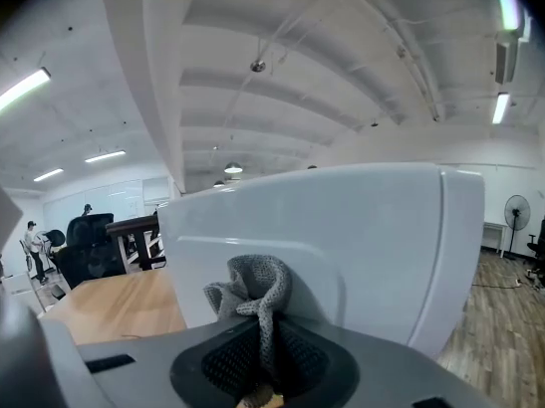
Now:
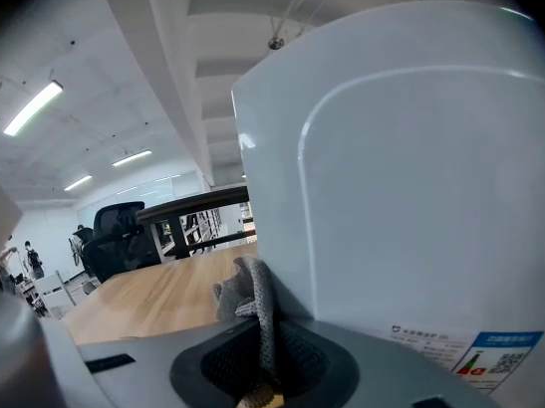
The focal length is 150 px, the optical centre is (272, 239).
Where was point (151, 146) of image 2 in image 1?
[126, 147]
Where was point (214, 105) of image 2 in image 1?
[194, 114]
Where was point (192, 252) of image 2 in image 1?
[154, 265]
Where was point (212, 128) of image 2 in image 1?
[188, 136]
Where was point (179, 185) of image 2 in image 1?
[149, 189]
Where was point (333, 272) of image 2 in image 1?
[187, 295]
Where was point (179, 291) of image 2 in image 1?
[141, 298]
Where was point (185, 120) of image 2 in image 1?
[161, 130]
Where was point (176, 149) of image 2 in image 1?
[150, 152]
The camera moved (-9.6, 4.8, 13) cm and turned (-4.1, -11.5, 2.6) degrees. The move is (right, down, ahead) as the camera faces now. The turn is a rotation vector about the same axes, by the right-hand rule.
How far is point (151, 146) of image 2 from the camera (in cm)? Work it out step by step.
Match in image 1: (126, 147)
Lens distortion: too large to triangulate
Estimated depth ≈ 329.4 cm
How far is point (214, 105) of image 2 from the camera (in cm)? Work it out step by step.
Match in image 1: (194, 114)
Lens distortion: too large to triangulate
Estimated depth ≈ 282.7 cm
